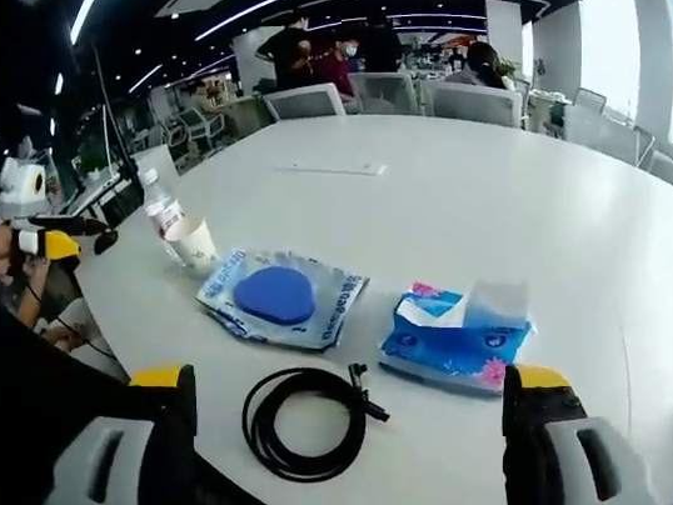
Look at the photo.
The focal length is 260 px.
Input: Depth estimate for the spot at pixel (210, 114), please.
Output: 365.3 centimeters
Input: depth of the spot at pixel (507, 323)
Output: 19.7 centimeters
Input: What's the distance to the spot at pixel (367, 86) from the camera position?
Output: 148.2 centimeters
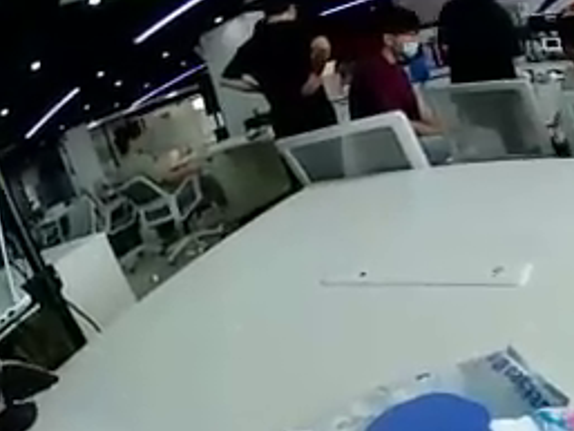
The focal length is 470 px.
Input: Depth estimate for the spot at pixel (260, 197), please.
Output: 420.5 centimeters
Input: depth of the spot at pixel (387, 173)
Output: 135.8 centimeters
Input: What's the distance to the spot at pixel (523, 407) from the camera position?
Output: 31.9 centimeters
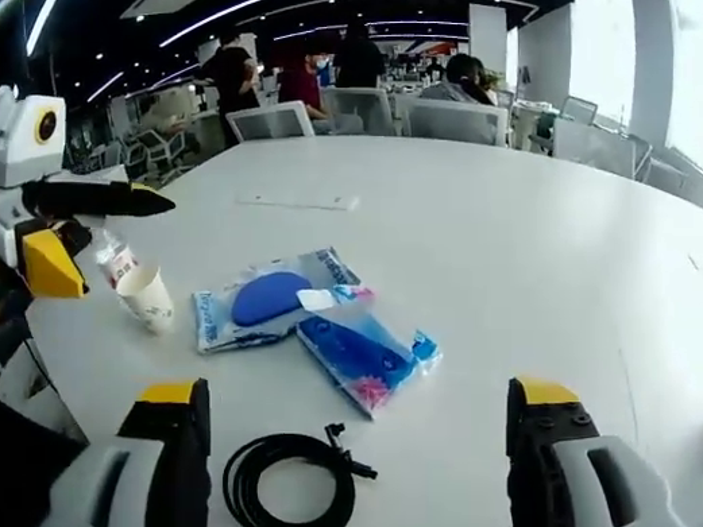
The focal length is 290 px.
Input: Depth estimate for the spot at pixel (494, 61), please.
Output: 369.0 centimeters
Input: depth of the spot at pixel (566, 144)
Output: 90.1 centimeters
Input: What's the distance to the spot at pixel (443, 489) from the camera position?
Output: 18.3 centimeters
